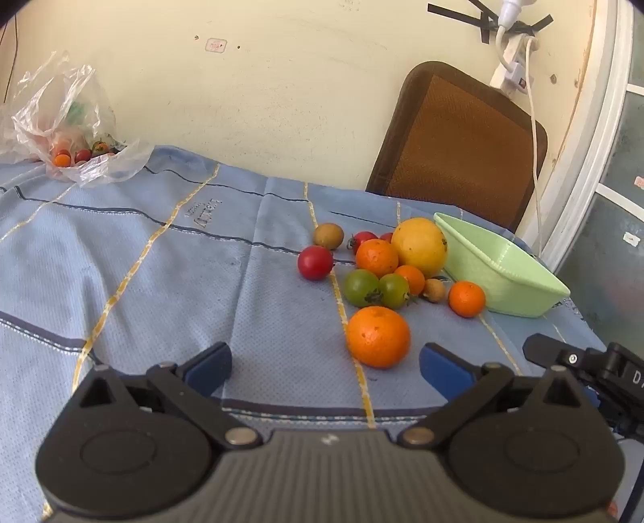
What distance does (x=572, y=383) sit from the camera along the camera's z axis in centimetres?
6.8

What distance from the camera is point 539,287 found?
0.863 feet

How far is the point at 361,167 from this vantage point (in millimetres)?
508

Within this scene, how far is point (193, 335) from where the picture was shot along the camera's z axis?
0.157 meters

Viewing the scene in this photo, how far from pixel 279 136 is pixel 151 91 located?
25.0cm

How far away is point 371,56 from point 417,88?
0.094 meters

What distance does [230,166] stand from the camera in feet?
1.528

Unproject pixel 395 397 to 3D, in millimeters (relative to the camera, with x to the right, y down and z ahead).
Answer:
(39, 71, 165)

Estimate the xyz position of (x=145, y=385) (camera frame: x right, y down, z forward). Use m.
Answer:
(-0.058, 0.034, 0.077)

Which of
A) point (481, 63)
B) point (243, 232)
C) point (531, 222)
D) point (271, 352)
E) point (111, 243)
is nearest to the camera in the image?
point (271, 352)

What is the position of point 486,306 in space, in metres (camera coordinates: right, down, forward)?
(0.171, 0.032, 0.294)

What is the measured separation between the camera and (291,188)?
45.7 cm

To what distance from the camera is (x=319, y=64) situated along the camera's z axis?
1.307 feet

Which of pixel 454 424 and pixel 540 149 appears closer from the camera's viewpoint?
pixel 454 424

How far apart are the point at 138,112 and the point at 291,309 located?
47.0 centimetres

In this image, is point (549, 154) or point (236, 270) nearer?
point (236, 270)

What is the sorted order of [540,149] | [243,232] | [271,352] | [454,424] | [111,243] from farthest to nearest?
1. [540,149]
2. [243,232]
3. [111,243]
4. [271,352]
5. [454,424]

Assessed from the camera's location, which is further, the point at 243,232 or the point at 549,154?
the point at 549,154

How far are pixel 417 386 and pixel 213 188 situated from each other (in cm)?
34.3

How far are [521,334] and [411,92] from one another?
0.400 meters

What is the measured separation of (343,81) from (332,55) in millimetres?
50

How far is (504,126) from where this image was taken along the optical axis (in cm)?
45.6

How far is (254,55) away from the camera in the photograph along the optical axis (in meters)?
0.374
